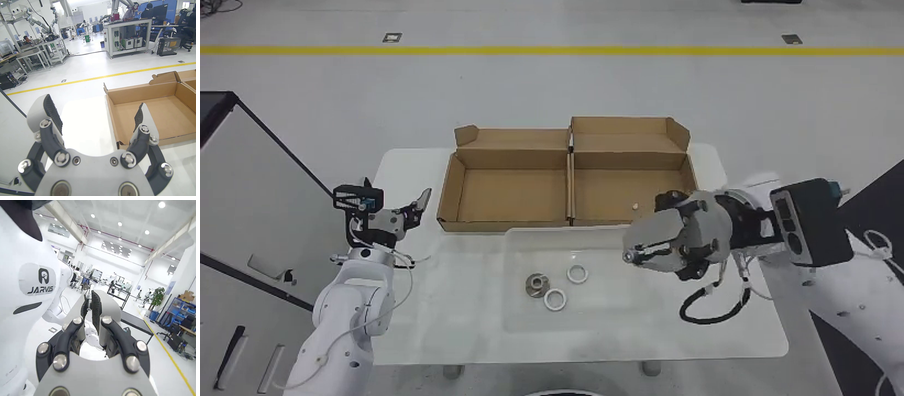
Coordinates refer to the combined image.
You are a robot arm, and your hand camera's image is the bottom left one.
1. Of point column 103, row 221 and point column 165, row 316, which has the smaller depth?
Point column 165, row 316
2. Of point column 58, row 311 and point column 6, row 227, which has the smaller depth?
Point column 6, row 227
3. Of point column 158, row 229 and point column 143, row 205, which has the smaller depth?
Point column 143, row 205
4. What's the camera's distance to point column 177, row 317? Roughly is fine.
4.3m
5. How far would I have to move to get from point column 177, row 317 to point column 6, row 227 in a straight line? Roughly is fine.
5.7m
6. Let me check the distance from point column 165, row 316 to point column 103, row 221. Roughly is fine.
7.1m
